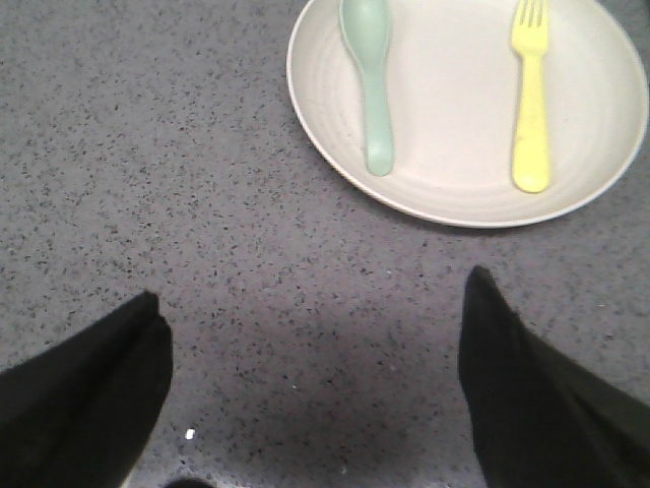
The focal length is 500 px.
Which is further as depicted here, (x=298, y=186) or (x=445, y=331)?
(x=298, y=186)

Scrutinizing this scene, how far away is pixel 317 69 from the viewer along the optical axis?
33.6 centimetres

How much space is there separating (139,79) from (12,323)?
0.574 feet

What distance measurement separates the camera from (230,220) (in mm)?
302

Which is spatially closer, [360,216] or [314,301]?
[314,301]

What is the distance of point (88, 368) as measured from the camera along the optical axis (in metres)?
0.08

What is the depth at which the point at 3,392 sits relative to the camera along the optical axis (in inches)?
2.71

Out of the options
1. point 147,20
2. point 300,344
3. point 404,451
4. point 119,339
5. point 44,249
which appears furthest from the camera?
point 147,20

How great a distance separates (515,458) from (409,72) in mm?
300

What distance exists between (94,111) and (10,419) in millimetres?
312

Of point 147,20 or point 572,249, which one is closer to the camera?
point 572,249

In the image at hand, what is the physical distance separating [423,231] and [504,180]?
0.06m

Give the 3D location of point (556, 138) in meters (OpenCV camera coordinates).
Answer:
(0.151, -0.054, 0.328)

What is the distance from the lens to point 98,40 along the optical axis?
362 millimetres

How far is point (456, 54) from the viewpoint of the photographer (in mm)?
355

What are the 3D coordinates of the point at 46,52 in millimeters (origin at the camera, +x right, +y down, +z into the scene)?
(-199, -120, 357)

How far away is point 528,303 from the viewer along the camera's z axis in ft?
0.92

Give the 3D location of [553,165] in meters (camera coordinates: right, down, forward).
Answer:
(0.144, -0.036, 0.318)

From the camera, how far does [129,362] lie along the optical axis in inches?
3.52

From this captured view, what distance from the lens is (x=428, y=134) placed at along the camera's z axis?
32.9cm

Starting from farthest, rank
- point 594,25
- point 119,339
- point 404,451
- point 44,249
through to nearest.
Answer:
point 594,25 → point 44,249 → point 404,451 → point 119,339

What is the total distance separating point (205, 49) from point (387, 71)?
0.430 feet

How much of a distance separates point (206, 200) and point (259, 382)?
0.374 feet
